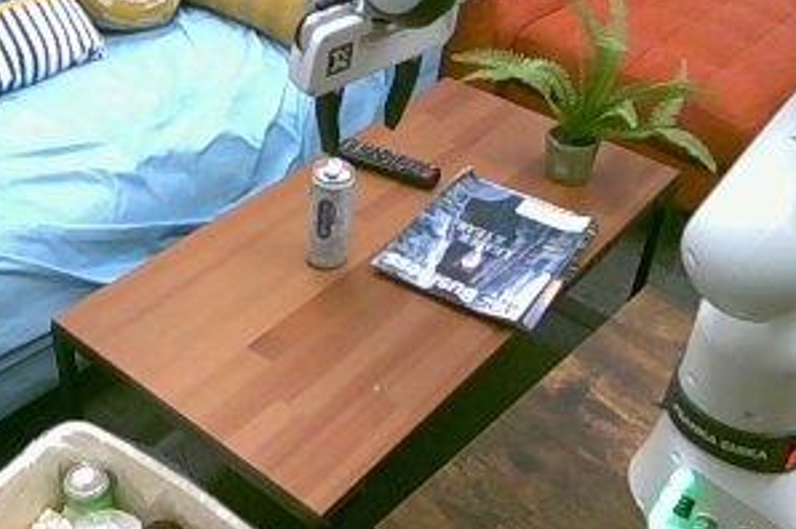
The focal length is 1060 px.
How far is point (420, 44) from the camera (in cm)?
109.2
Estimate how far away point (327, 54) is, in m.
1.01
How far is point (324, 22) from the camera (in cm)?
100.0
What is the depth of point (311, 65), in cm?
100.6
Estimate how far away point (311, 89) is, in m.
1.02
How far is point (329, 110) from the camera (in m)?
1.08
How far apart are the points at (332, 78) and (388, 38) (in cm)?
7.4
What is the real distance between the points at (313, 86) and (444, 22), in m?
0.17
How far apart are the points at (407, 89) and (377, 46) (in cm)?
9.8
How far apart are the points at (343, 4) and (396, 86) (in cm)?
16.1
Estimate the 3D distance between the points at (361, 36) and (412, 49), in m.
0.08
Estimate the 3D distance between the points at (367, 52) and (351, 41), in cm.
2.8
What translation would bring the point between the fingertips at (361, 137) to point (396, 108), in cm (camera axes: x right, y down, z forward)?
3.7, -3.2, -0.2
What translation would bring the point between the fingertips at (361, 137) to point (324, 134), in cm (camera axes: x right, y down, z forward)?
-4.3, -0.1, -3.6
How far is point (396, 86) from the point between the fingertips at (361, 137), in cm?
6.6
